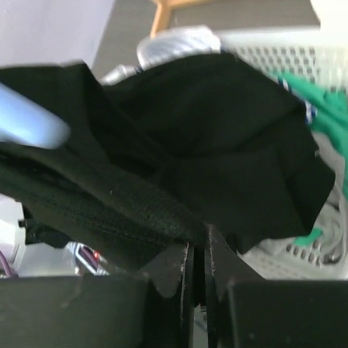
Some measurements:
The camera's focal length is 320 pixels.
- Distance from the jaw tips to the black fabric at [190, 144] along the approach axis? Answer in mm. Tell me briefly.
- The axial distance from the jaws to the black fabric at [190, 144] is 119 millimeters.
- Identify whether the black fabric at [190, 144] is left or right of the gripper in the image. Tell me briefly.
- In this image, the black fabric at [190, 144] sits on the gripper's left.
